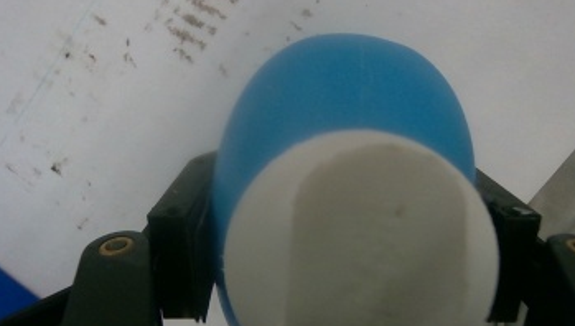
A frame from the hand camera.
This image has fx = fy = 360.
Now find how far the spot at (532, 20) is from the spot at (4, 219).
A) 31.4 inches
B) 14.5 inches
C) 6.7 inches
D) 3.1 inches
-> B)
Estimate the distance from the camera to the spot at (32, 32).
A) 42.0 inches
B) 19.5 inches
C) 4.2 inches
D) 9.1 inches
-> D)
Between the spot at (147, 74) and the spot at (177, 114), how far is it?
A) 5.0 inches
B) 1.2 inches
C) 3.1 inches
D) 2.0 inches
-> B)
